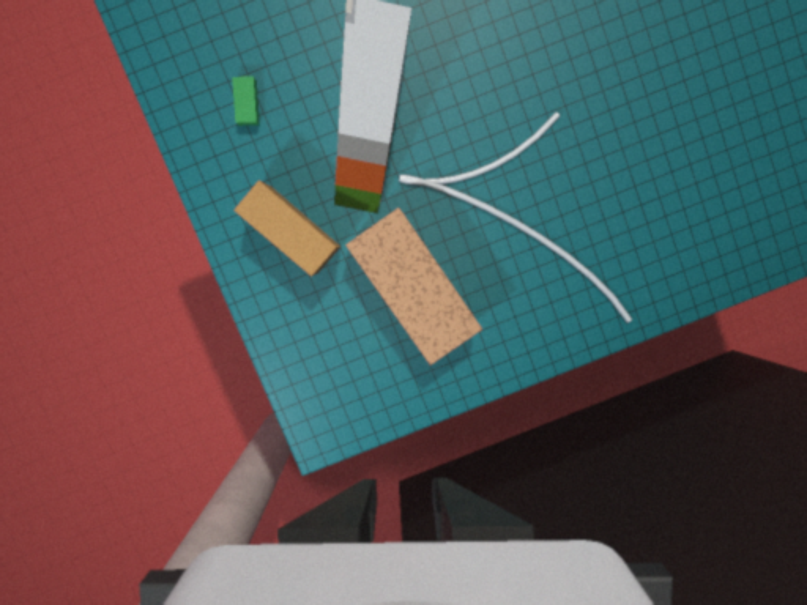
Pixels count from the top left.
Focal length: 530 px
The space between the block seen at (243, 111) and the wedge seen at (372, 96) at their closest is 0.087 m.
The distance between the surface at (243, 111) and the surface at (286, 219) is 0.124 m.
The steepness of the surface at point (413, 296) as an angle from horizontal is 0°.
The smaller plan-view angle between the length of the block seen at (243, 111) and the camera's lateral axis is 88°.
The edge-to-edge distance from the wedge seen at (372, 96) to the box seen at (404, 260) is 0.009 m.
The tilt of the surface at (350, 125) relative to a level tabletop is 50°.
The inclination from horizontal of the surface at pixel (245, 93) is 1°.
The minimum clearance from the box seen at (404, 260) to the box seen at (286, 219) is 0.008 m.
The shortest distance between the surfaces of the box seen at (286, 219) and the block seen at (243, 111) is 0.062 m.
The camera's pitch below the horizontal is 83°.
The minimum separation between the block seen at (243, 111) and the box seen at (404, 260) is 0.149 m.
